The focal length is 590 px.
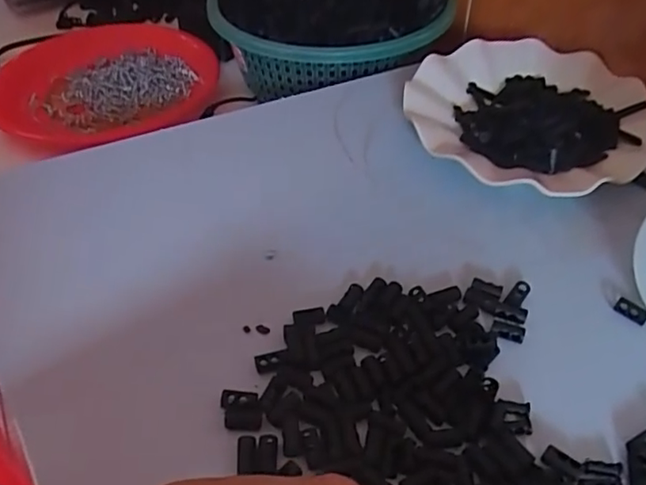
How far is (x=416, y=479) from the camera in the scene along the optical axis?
0.267m

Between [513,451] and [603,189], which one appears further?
[603,189]

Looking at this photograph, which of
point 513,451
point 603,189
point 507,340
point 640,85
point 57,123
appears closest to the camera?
point 513,451

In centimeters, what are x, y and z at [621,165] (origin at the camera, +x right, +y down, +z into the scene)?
(20.0, -5.2, 39.9)

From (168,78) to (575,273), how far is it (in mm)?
472

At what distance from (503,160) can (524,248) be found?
0.077 metres

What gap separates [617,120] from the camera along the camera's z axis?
0.438 m

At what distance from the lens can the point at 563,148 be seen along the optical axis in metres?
0.413

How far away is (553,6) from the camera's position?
19.68 inches

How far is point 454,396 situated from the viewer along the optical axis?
29.5cm

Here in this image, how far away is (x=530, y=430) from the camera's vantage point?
0.286m

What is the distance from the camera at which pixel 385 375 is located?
0.305m

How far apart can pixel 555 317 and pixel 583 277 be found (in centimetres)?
3.9

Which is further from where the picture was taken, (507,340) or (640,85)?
(640,85)

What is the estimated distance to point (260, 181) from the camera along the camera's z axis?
46.7cm

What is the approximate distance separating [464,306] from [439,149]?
0.129 meters

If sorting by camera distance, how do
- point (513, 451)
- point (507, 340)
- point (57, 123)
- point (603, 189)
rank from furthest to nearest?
1. point (57, 123)
2. point (603, 189)
3. point (507, 340)
4. point (513, 451)

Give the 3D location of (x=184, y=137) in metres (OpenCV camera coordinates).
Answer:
(-0.105, -0.079, 0.448)

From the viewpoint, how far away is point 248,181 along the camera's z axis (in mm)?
463

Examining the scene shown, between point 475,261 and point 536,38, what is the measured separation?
0.242m

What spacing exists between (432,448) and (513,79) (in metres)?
0.323

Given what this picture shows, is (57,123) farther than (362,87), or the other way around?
(57,123)

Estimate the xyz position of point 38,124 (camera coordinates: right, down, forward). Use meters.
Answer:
(-0.282, -0.117, 0.586)
